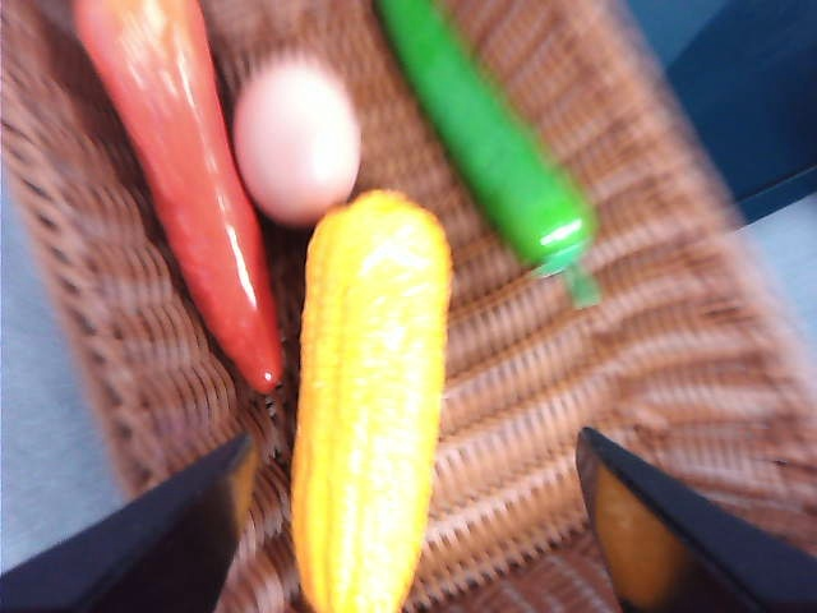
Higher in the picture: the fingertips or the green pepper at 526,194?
The green pepper at 526,194

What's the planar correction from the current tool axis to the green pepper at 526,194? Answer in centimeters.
Right by 4 centimeters and up by 4 centimeters

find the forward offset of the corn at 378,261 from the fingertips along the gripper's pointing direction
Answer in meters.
0.06 meters

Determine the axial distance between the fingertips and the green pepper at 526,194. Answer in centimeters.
10 centimeters

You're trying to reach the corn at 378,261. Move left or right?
Left

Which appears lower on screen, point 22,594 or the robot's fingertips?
Point 22,594

